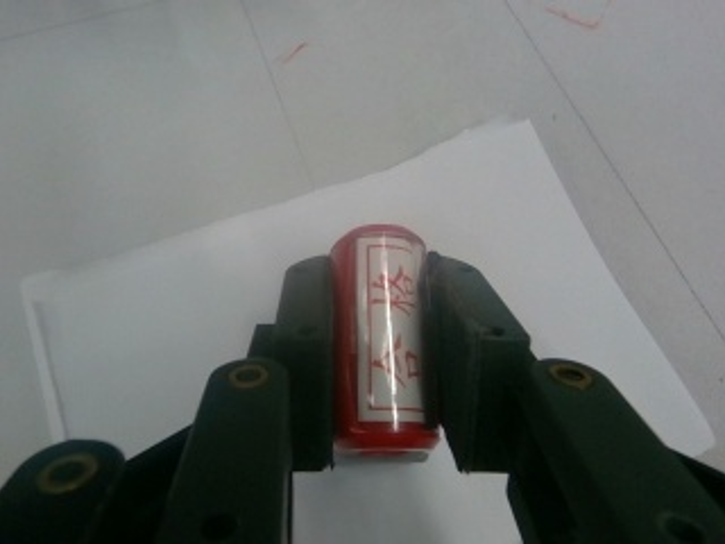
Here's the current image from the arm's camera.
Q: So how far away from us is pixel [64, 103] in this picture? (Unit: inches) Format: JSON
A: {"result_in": 6}
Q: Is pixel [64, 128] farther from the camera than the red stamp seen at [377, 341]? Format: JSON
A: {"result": true}
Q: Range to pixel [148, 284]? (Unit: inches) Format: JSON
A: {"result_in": 5}
